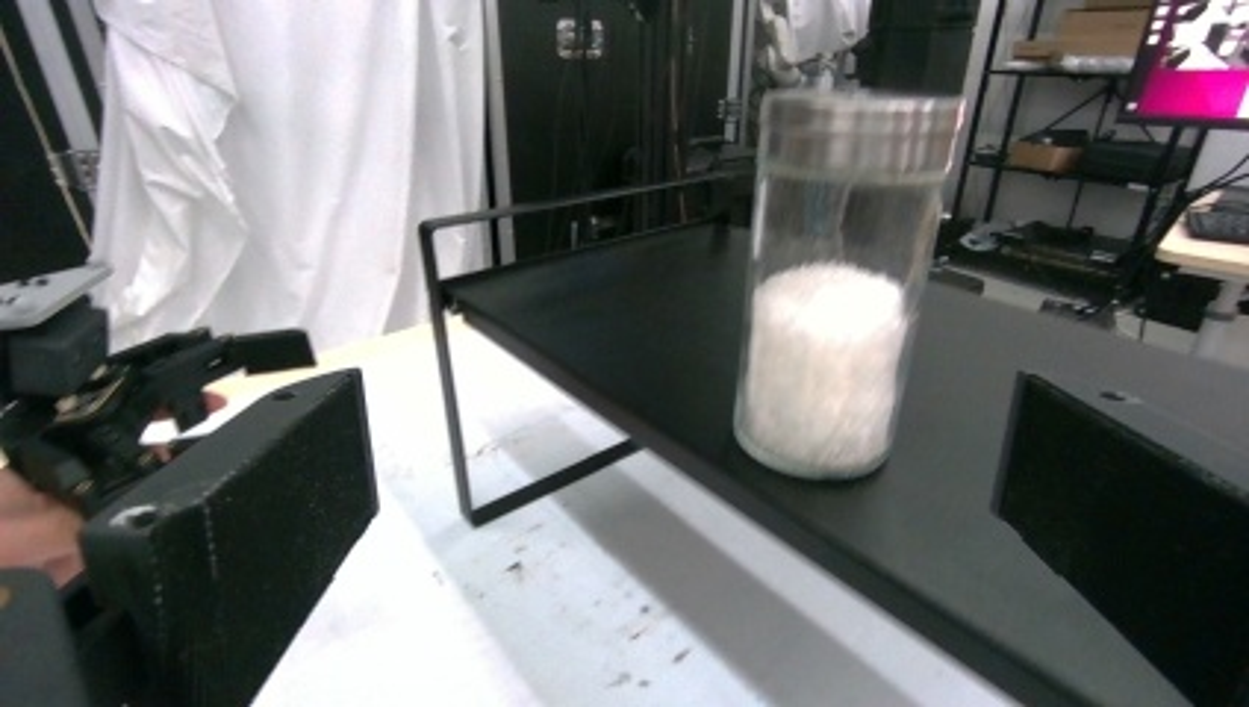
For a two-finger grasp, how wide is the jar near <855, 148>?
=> approximately 4.3 centimeters
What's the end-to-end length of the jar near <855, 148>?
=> approximately 10.0 centimeters
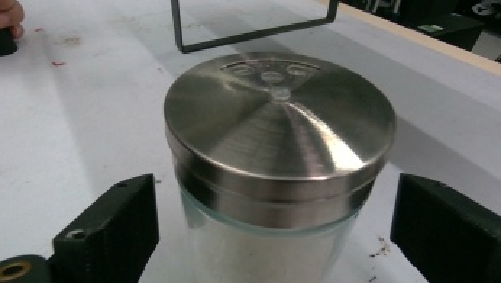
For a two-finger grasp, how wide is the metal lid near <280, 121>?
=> approximately 4.3 centimeters
